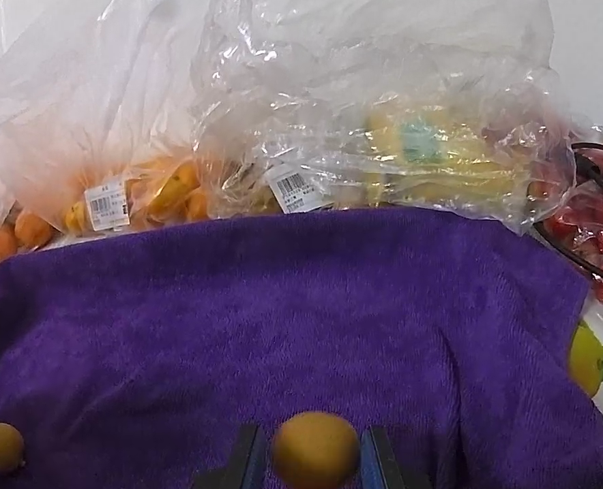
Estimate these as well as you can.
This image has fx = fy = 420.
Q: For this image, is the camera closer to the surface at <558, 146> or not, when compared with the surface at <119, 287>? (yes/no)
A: Yes.
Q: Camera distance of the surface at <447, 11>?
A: Around 14.7 centimeters.
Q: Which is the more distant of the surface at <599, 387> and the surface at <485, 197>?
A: It would be the surface at <485, 197>.
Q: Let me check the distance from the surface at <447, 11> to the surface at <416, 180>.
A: It's about 9.3 centimeters.
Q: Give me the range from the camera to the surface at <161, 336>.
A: The camera is 21.8 centimeters from the surface at <161, 336>.
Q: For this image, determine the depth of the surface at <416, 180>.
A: I'd estimate 21.5 centimeters.
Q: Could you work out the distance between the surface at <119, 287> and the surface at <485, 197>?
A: Straight line: 22.4 centimeters.
